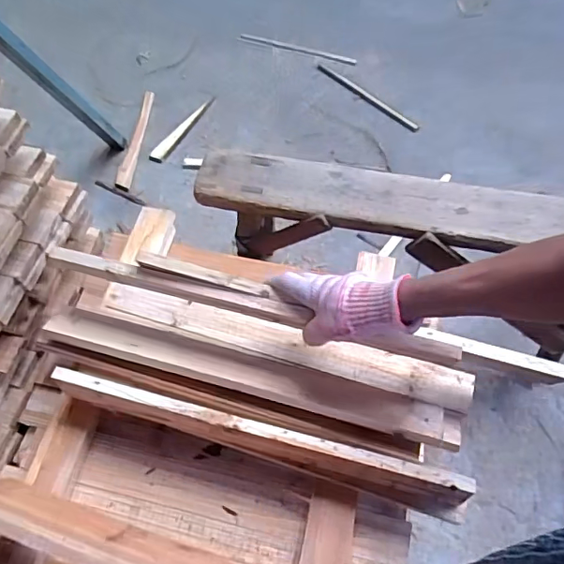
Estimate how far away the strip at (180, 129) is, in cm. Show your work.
Edges: (213, 97), (152, 161)
Actual span ≈ 31.4 cm
Span in pixels = √((213 − 152)² + (161 − 97)²) = 88 px
Focal length ≈ 520 px
Depth = focal length × actual span / span in pixels = 520 × 31.4 / 88 = 185.5 cm
